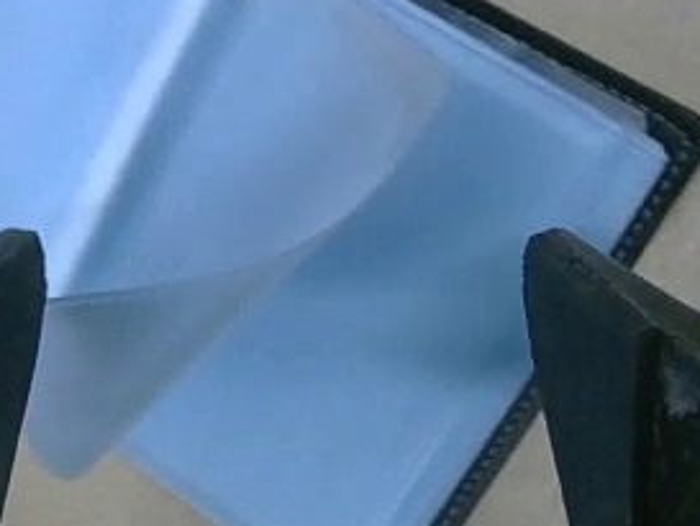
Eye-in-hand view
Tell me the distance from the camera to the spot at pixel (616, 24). 6.8 inches
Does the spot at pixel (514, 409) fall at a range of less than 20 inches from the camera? yes
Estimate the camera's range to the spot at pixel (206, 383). 7.6 inches
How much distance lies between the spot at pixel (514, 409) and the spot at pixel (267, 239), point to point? 2.3 inches
